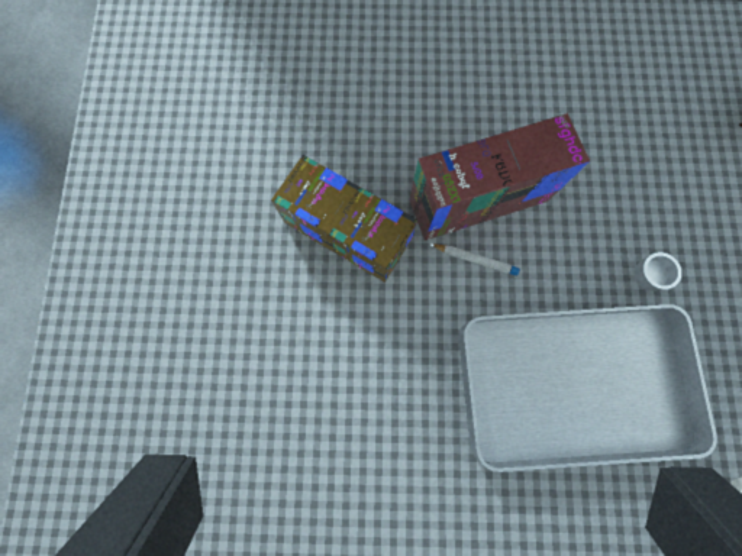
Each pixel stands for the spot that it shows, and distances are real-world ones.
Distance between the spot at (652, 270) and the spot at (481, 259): 0.176 m
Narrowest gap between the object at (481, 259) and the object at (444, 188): 0.005 m
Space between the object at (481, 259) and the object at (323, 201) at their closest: 0.019 m
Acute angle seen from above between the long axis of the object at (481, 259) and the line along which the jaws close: 17 degrees
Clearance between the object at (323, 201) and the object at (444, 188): 0.013 m
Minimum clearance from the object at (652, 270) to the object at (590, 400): 0.017 m
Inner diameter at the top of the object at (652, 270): 0.031 m
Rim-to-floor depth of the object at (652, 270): 0.014 m
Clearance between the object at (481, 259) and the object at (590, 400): 0.042 m
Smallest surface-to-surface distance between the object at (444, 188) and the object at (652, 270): 0.109 m
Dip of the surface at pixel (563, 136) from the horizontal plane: 0 degrees
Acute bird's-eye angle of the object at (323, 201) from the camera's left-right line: 31 degrees
